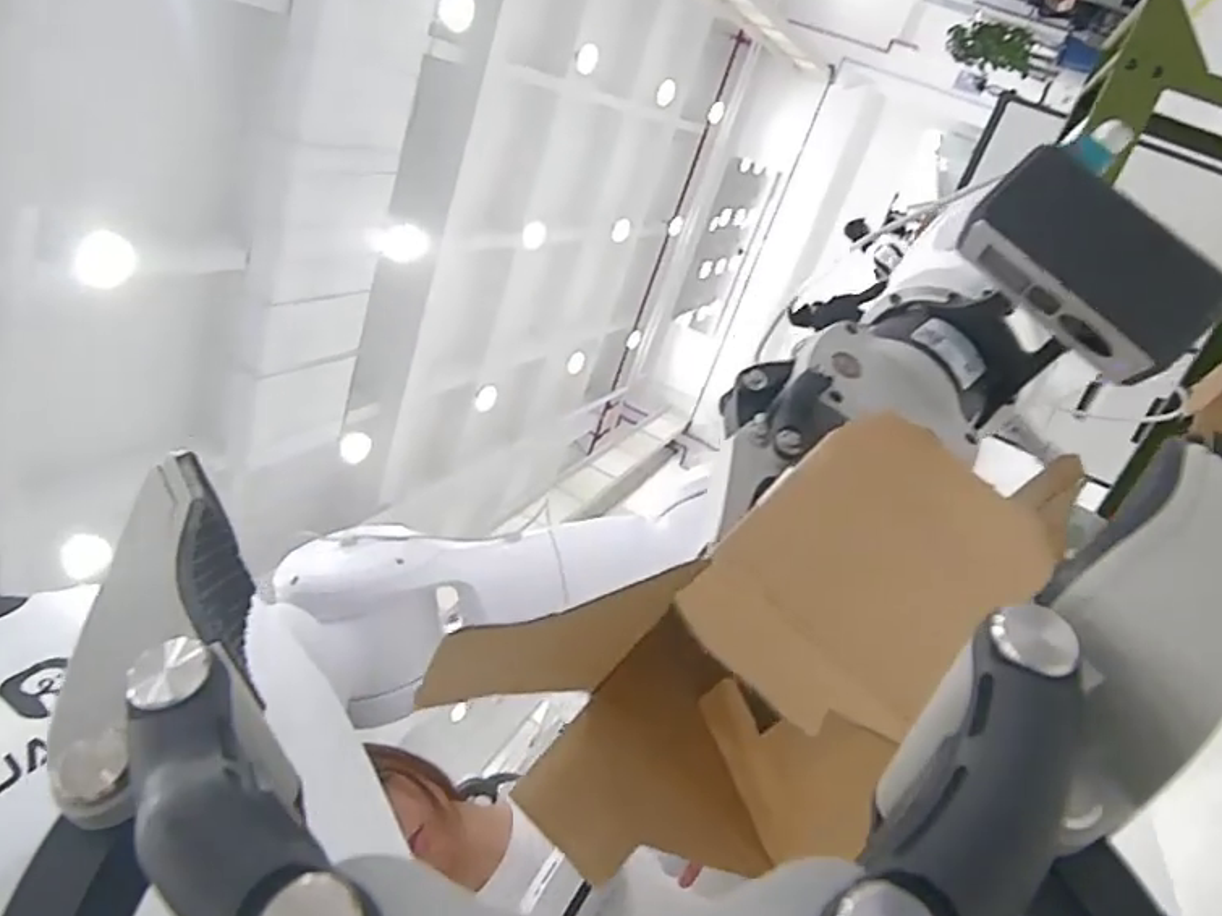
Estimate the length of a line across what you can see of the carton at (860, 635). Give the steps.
True size ≈ 18.1 cm
Endpoints: (527, 812), (1061, 530)
Apparent size = √((1061 − 527)² + (812 − 530)²) = 604 px
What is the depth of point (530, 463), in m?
6.865
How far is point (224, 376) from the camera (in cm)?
453.9
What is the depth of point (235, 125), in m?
4.006
